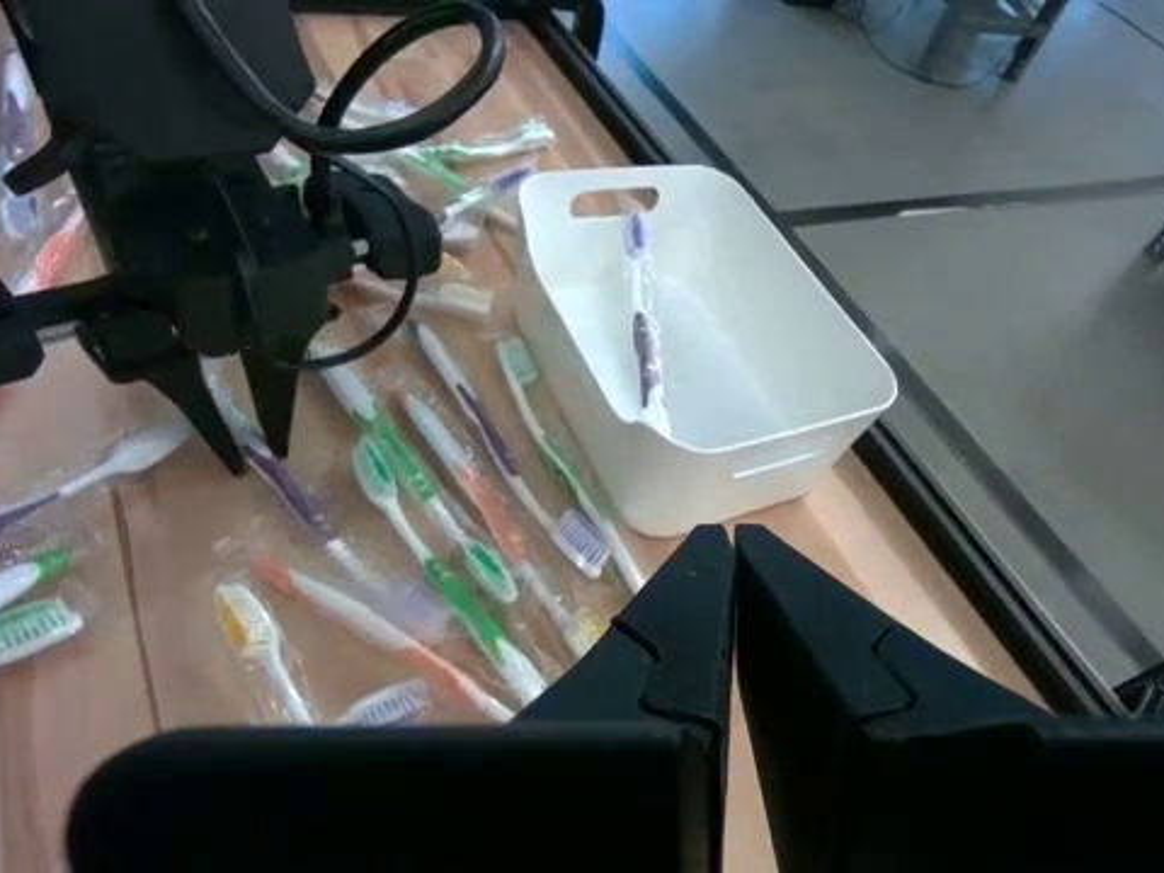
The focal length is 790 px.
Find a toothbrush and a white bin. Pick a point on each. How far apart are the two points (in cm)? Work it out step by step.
Toothbrush: pixel (372, 474), depth ≈ 36.0 cm
White bin: pixel (782, 386), depth ≈ 44.6 cm
Offset in the image plane ≈ 20.3 cm
Depth offset = 44.6 − 36.0 = 8.6 cm
Straight-line distance = √(offset in the image plane² + depth offset²) = √(20.3² + 8.6²) = 22.0 cm
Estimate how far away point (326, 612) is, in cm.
31.7
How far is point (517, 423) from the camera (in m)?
0.40
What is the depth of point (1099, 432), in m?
1.93
